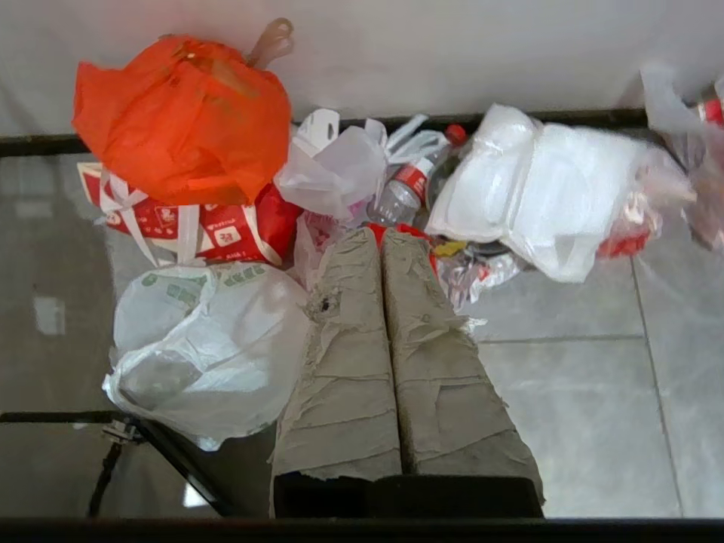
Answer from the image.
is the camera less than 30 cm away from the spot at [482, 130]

No.

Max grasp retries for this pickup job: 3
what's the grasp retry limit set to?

3 retries

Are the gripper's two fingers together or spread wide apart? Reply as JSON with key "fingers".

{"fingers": "together"}

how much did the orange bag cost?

Can't tell from the photo.

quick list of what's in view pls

Plastic bags, an orange bag, a red bag, a clear bottle, white foam-like packaging, gripper fingers, tiled floor, wall.

